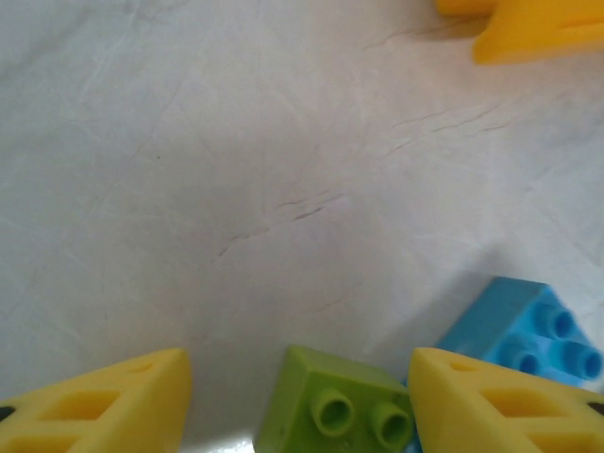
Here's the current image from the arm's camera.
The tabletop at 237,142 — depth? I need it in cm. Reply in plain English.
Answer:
From the viewpoint of this photo, the tabletop at 237,142 is 10.2 cm away.
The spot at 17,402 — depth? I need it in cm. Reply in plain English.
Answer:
From the viewpoint of this photo, the spot at 17,402 is 6.4 cm away.
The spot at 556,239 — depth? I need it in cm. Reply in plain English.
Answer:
From the viewpoint of this photo, the spot at 556,239 is 13.1 cm away.
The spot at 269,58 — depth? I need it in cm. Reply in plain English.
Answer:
From the viewpoint of this photo, the spot at 269,58 is 10.4 cm away.
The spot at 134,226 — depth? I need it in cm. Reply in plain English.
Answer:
From the viewpoint of this photo, the spot at 134,226 is 9.5 cm away.
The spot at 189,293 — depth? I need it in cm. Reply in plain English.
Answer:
From the viewpoint of this photo, the spot at 189,293 is 9.8 cm away.
